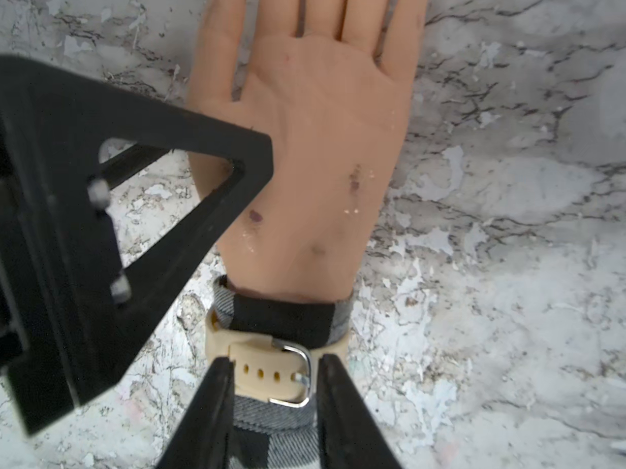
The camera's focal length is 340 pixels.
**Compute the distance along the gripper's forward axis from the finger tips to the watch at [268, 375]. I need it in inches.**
Depth-wise, along the approach, the watch at [268, 375] lies in front of the fingers by 0.5 inches.

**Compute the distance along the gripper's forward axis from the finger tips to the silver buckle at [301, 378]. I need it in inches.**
Depth-wise, along the approach, the silver buckle at [301, 378] lies in front of the fingers by 0.5 inches.

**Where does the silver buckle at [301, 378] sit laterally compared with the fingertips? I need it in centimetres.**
In the left-right direction, the silver buckle at [301, 378] is displaced from the claw by 1.1 centimetres to the right.

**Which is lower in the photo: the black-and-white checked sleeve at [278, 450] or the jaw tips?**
The black-and-white checked sleeve at [278, 450] is lower in the photo.

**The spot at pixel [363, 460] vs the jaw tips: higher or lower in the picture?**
In the picture, the spot at pixel [363, 460] appears lower than the jaw tips.

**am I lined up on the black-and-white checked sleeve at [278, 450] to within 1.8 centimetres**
no

